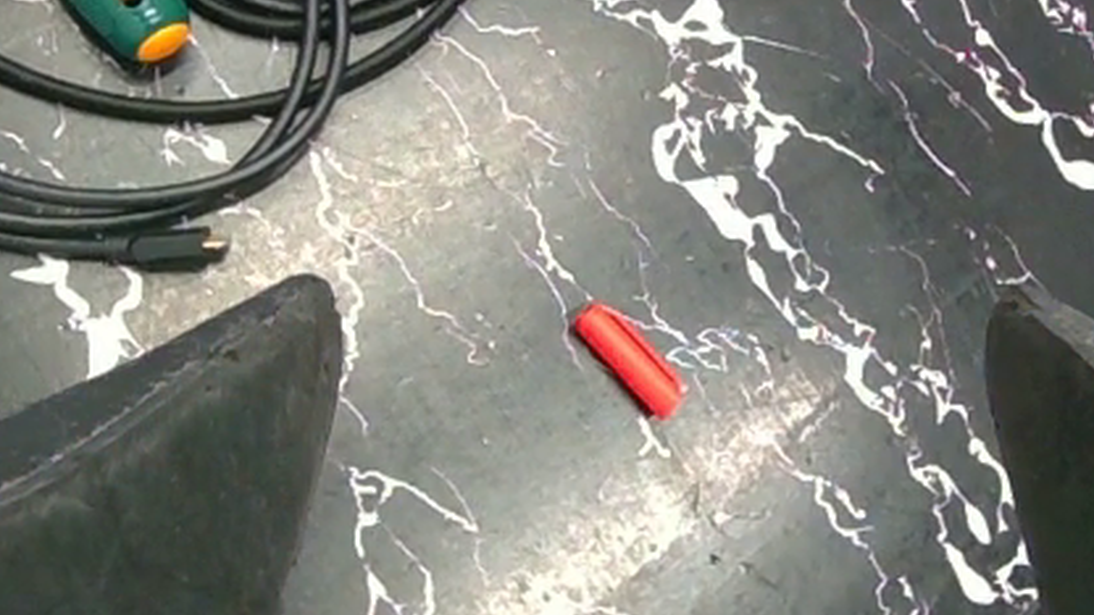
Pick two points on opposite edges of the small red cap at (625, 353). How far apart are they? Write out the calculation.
Real span: about 4.5 cm
Edges: (584, 308), (677, 412)
Span in the image = sqrt((677 - 584)^2 + (412 - 308)^2) = 140 px
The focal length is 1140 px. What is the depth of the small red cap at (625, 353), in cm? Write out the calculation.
Depth = focal length * real span / span in the image = 1140 * 4.5 / 140 = 36.6 cm
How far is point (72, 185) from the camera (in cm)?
32.7
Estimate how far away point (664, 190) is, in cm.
39.4
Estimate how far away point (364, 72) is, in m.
0.36
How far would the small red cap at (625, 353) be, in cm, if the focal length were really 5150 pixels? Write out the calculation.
Depth = focal length * real span / span in the image = 5150 * 4.5 / 140 = 165.5 cm
